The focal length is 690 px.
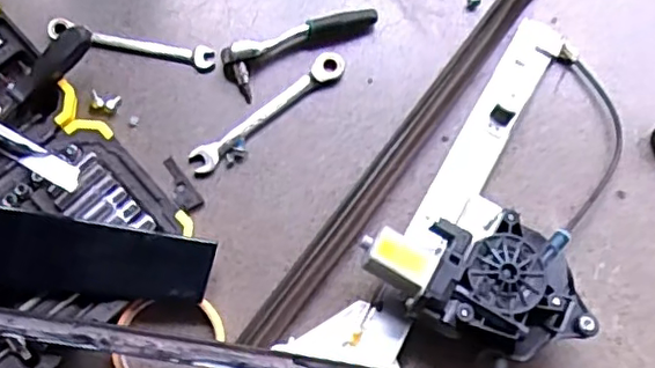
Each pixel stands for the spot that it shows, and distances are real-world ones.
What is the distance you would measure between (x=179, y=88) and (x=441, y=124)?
24.5cm

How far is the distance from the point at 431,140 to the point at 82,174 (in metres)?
0.313

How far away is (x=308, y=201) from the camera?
615 millimetres

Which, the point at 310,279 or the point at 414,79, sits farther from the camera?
the point at 414,79

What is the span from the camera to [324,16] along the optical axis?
643mm

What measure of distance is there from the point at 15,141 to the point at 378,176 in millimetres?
315

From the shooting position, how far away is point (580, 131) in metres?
0.657

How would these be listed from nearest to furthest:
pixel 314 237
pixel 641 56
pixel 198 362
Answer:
pixel 198 362, pixel 314 237, pixel 641 56

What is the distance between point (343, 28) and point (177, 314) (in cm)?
30.4

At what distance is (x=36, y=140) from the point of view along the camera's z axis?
1.884 feet

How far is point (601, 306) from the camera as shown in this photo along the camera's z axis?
0.617 m

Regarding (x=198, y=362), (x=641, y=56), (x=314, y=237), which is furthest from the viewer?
(x=641, y=56)

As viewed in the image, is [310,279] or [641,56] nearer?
[310,279]

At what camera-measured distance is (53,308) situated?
1.796 ft

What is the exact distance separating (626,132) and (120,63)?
0.475 meters

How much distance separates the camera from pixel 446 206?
61.1cm

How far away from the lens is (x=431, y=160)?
638 millimetres

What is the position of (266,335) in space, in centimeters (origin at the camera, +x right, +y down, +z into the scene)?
(-5.1, 12.7, 57.2)

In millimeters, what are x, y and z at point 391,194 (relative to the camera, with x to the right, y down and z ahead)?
(58, 10, 627)

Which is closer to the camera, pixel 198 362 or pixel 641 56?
pixel 198 362

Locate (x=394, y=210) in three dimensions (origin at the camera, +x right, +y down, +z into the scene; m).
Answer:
(0.060, 0.024, 0.623)

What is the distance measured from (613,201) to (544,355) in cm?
15.5

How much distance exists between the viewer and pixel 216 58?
2.082 feet
